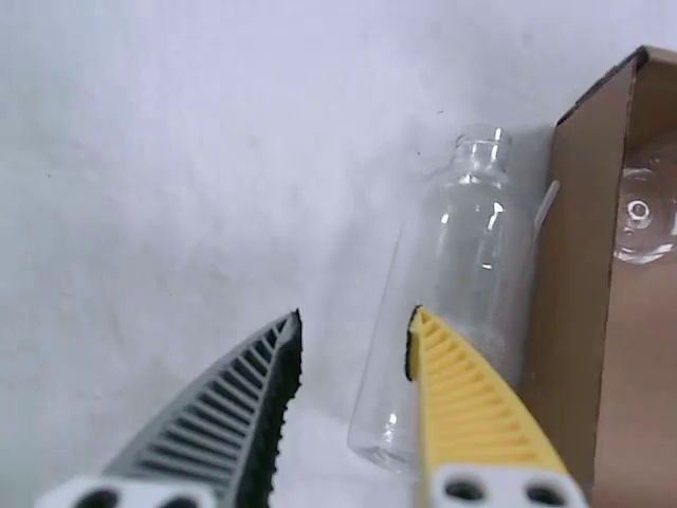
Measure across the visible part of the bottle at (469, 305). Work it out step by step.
Actual size ≈ 5.3 cm
Edges: (386, 284), (525, 320)
Apparent size = √((525 - 386)² + (320 - 284)²) = 144 px
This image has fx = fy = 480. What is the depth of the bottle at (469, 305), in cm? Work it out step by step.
Distance from the camera = focal length · actual size / apparent size = 480 · 5.3 / 144 = 17.7 cm
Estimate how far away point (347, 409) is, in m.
0.168
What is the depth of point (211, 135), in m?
0.183
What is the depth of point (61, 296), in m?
0.167
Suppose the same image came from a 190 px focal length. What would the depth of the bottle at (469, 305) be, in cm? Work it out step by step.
Distance from the camera = focal length · actual size / apparent size = 190 · 5.3 / 144 = 7.0 cm
